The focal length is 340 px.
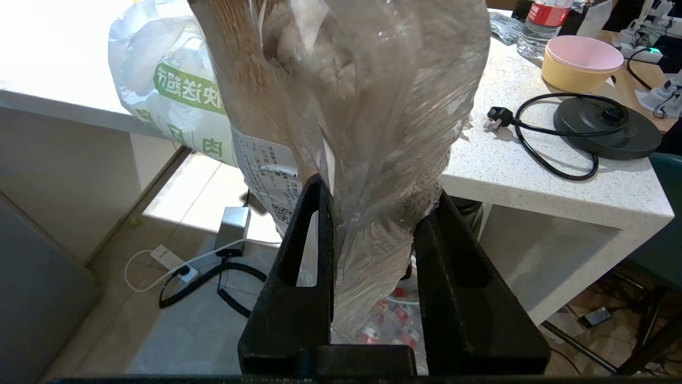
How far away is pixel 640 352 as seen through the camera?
2.910ft

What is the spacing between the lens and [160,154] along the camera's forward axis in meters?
1.421

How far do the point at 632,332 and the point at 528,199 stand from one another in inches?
44.93

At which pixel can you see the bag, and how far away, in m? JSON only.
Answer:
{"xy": [160, 91], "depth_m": 0.380}

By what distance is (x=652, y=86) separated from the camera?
3.113ft

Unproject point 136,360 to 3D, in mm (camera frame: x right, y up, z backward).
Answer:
(-627, -517, -1040)

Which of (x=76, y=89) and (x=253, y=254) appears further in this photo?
(x=253, y=254)

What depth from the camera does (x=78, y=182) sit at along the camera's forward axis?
3.524ft

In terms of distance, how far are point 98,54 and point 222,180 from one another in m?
0.903

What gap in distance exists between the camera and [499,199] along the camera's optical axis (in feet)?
1.481

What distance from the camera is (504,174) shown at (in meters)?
0.451

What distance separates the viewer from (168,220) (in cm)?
137.2

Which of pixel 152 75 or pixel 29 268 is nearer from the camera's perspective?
pixel 152 75

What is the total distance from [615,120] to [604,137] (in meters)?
0.041

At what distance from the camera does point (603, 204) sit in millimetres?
424

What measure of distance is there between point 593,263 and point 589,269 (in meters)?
0.016

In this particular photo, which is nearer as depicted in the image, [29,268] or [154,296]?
[29,268]

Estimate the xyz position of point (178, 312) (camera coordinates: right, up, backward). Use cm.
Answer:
(-54.3, -40.1, -113.8)
